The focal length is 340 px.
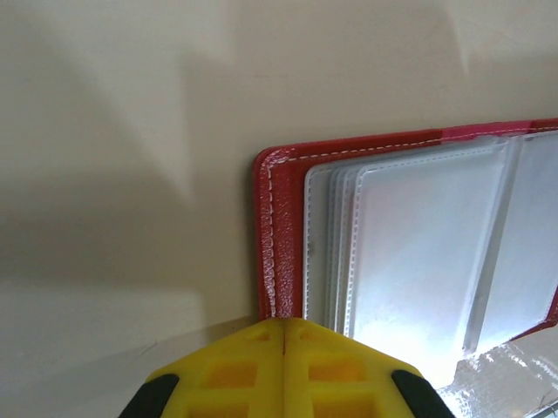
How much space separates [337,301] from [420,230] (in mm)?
31

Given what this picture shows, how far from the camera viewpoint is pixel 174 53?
66 mm

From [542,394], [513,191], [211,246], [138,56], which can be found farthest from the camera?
[542,394]

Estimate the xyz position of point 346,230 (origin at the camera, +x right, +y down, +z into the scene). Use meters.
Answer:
(0.017, 0.005, 0.086)

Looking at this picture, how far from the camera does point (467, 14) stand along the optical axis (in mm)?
93

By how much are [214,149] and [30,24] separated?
1.47 inches

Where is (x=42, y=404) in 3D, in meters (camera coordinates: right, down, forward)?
(-0.055, 0.046, 0.079)

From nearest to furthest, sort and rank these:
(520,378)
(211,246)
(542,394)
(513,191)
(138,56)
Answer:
(138,56), (211,246), (513,191), (520,378), (542,394)

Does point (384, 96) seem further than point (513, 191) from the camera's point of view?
No

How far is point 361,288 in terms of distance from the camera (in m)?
0.10

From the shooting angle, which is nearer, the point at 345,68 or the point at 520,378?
the point at 345,68

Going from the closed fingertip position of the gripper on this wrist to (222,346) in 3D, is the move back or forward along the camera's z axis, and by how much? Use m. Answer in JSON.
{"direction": "back", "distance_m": 0.019}

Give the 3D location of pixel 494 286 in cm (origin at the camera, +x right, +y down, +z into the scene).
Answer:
(8.2, 3.0, 12.9)

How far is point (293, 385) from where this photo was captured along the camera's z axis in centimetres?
6.0

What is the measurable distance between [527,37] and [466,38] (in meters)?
0.03

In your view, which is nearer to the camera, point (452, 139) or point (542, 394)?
point (452, 139)

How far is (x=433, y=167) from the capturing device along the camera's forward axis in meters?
0.09

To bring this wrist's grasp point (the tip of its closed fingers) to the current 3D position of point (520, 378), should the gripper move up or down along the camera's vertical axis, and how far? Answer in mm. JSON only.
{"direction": "down", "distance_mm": 67}

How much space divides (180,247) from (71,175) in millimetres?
27

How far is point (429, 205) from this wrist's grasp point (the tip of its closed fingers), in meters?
0.05

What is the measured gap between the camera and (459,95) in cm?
10.2

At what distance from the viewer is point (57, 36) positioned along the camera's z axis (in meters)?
0.06

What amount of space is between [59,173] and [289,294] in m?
0.06

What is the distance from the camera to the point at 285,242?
0.280 feet

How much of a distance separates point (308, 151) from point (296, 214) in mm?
16

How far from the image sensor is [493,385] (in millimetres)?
189

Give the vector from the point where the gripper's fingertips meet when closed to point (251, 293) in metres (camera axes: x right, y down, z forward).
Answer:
(-0.009, -0.011, 0.000)
